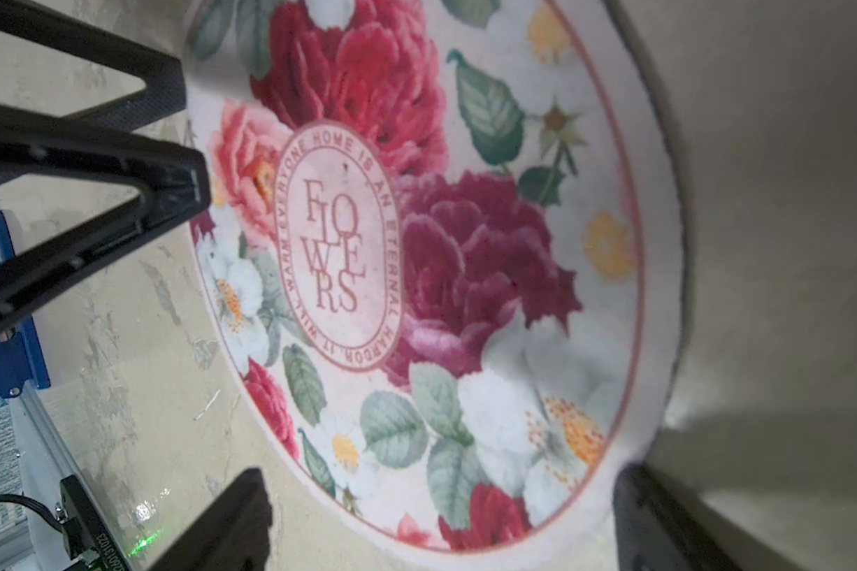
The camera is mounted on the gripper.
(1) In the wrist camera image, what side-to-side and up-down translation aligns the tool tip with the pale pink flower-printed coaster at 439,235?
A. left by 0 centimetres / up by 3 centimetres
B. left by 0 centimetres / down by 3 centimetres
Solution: A
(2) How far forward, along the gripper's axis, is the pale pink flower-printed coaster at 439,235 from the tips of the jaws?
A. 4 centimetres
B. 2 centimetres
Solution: A
